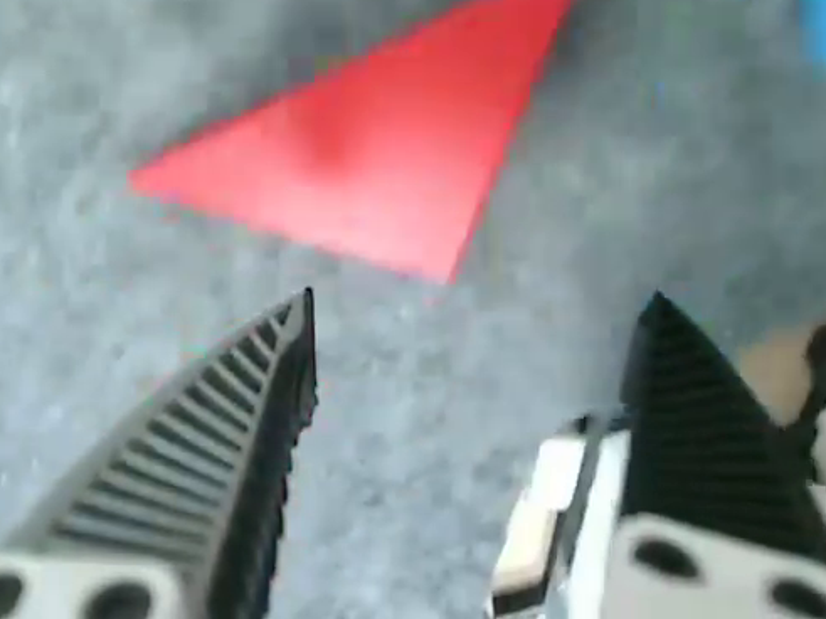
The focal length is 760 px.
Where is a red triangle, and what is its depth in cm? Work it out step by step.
Pixel: (370, 165)
Opposite edges: (353, 61), (455, 266)
Apparent span = sqrt((455 - 353)**2 + (266 - 61)**2) = 229 px
True span ~ 4.7 cm
Distance from the camera = focal length * true span / apparent span = 760 * 4.7 / 229 = 15.6 cm
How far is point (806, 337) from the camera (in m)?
0.163
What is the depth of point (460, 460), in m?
0.181
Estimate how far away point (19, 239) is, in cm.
16.2
